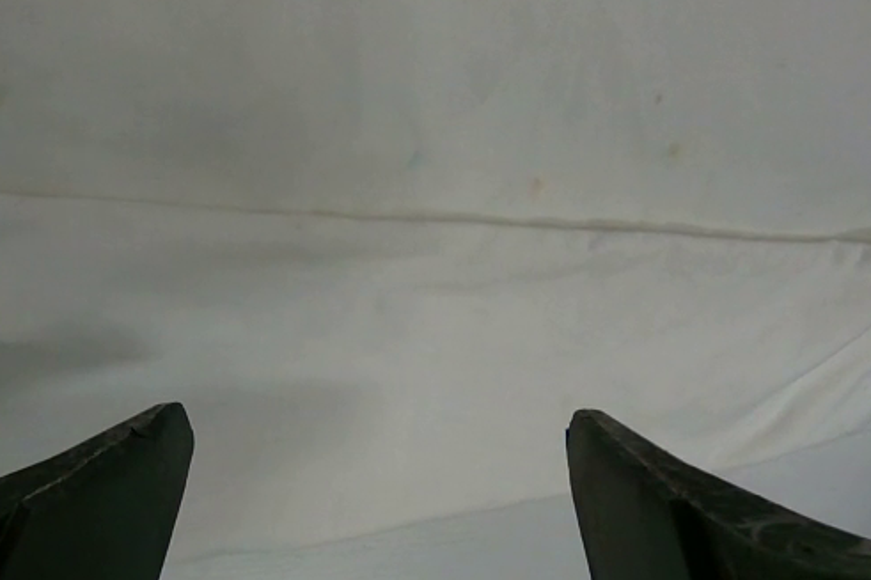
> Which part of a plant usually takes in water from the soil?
The roots usually take in water from the soil.
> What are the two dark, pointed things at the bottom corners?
The gripper's fingers.
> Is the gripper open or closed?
It's open.
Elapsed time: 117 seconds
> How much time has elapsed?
117 seconds have elapsed.
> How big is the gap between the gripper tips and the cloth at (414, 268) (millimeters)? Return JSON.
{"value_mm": 61}
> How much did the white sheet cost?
I can't tell its price from the photo.
